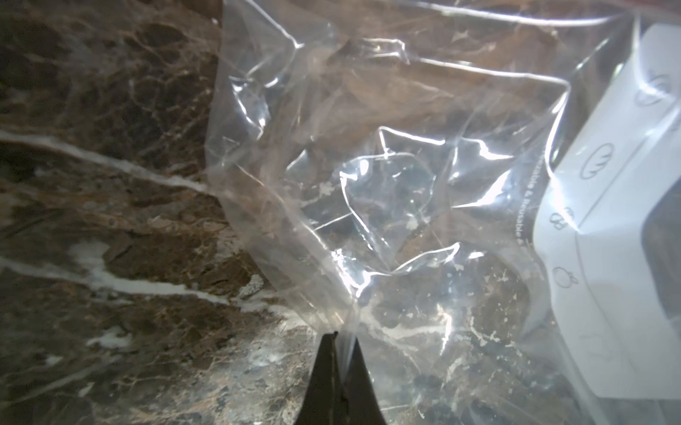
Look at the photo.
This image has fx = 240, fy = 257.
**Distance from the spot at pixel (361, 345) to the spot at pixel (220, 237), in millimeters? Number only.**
103

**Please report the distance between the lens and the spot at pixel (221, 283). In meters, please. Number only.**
0.109

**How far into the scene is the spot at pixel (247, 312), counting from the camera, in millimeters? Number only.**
114

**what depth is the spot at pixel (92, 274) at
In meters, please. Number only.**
0.090

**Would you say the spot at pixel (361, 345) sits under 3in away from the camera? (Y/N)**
N

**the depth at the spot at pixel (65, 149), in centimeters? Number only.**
8.4

